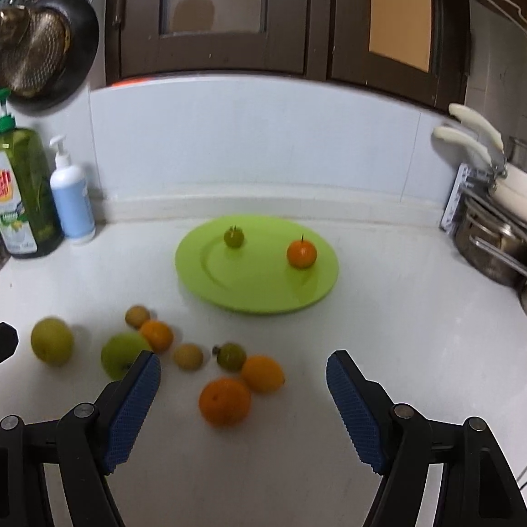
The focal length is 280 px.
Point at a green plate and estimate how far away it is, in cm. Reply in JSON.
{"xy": [251, 279], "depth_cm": 36.7}
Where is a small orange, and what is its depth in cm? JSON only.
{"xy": [159, 336], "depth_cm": 26.3}
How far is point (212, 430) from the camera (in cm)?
21.4
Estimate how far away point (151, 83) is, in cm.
35.5
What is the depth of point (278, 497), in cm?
16.8
